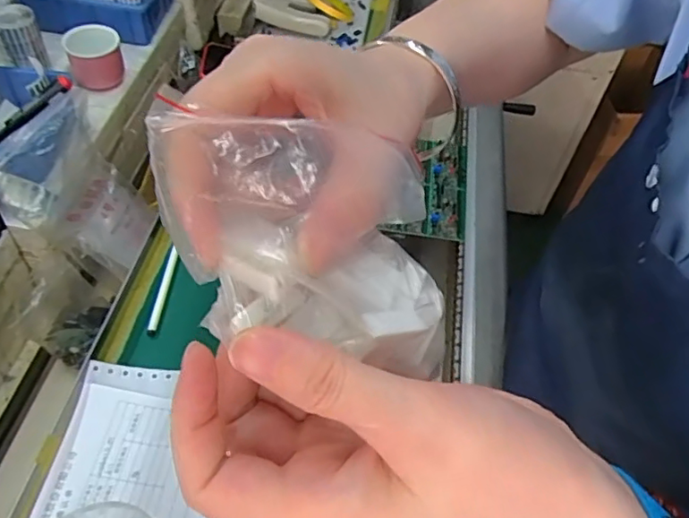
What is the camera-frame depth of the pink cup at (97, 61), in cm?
68.4
